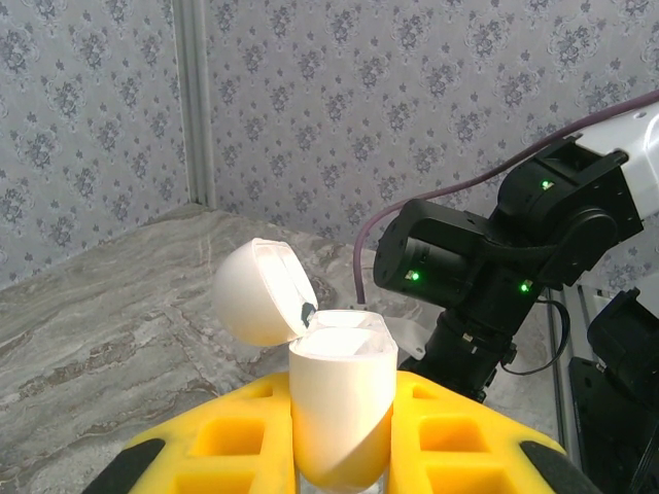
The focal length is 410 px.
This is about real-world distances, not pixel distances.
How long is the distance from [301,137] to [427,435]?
75.2 centimetres

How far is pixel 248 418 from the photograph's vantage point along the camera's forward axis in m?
0.069

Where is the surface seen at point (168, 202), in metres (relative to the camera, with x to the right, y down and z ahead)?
(-0.347, -0.095, 0.842)

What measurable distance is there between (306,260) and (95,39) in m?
0.475

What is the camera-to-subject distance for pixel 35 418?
381mm

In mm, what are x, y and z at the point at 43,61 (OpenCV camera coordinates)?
(-405, -260, 557)

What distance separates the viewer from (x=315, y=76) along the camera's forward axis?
71.7 cm

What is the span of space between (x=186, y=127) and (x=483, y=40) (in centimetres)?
58.1

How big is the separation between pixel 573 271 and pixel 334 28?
1.901ft

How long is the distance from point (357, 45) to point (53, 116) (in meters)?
0.481

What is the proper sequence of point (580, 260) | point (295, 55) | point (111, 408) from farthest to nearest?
point (295, 55) → point (111, 408) → point (580, 260)

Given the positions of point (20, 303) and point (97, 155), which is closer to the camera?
point (20, 303)

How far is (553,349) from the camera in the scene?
53.3 centimetres

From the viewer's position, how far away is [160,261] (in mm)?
646

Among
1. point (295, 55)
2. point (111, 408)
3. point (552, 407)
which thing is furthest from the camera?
point (295, 55)

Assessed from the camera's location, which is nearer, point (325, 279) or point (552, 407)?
point (552, 407)

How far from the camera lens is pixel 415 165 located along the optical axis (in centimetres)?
71.3

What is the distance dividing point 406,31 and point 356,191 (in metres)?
0.284

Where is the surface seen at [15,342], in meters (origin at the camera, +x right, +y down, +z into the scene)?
(-0.371, 0.110, 0.465)

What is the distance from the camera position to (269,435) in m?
0.064

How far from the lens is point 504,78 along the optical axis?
60.9 cm

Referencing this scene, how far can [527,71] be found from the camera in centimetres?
59.4

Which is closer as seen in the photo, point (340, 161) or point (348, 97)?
point (348, 97)
